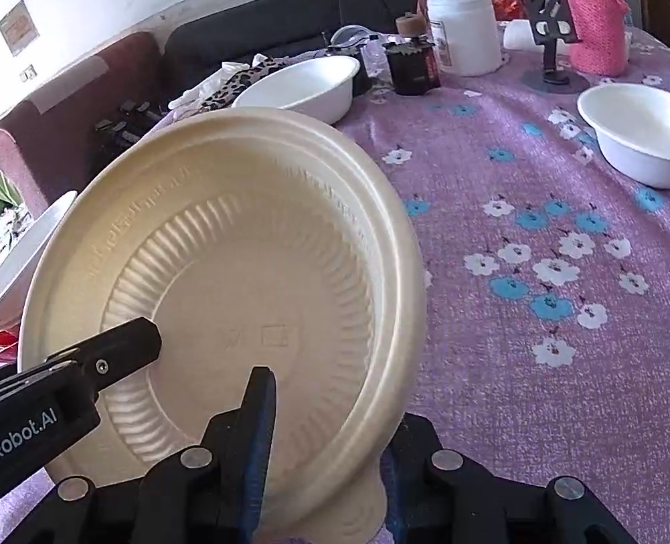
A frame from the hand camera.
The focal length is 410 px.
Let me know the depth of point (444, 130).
Estimated at 36.6 centimeters.
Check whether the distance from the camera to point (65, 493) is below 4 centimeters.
nope
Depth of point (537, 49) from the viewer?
Roughly 47.9 centimeters.
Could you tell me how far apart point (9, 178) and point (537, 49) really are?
It comes to 165.4 centimeters.
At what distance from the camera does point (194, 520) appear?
The depth is 6.2 centimeters.
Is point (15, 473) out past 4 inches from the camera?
nope
